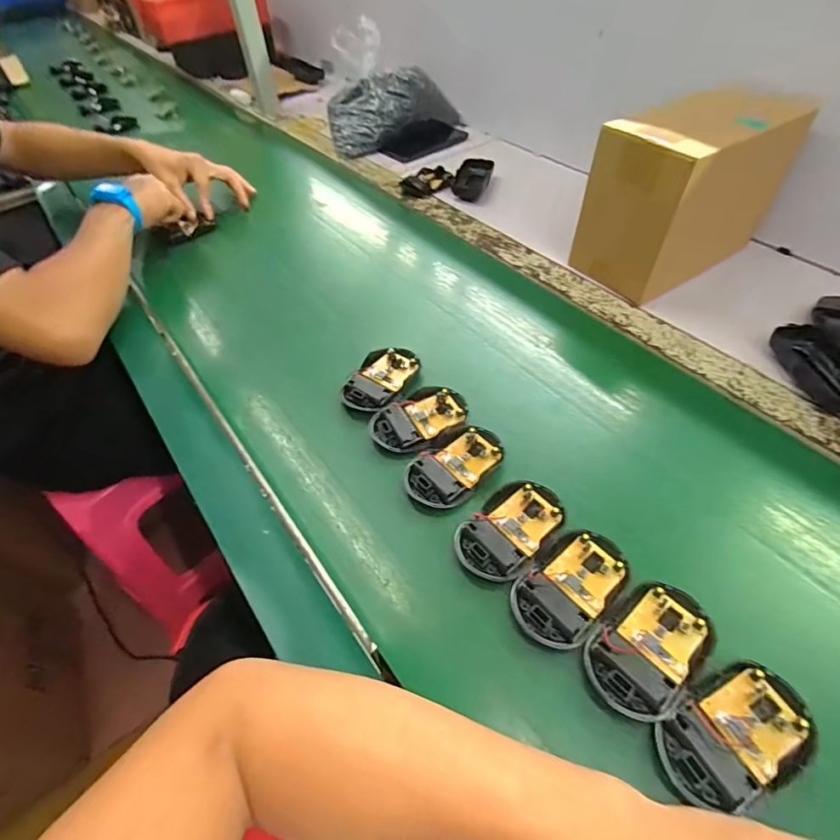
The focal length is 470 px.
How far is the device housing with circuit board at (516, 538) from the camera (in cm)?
37.7
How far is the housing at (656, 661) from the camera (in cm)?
32.0
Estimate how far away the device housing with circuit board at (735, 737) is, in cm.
28.4
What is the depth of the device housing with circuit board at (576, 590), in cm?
34.9
